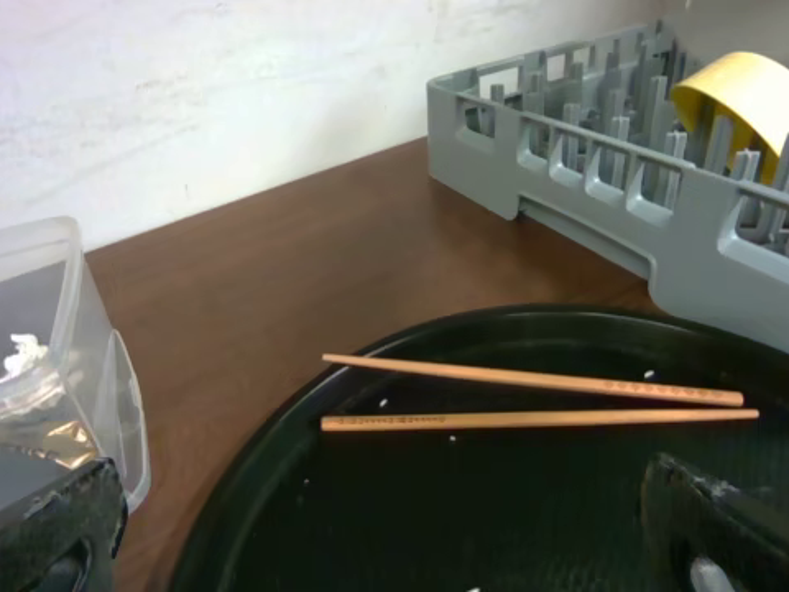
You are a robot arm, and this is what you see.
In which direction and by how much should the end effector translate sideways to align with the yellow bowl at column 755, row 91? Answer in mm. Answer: That's 275 millimetres right.
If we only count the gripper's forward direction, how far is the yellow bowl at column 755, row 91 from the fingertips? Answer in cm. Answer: Roughly 35.0 centimetres.
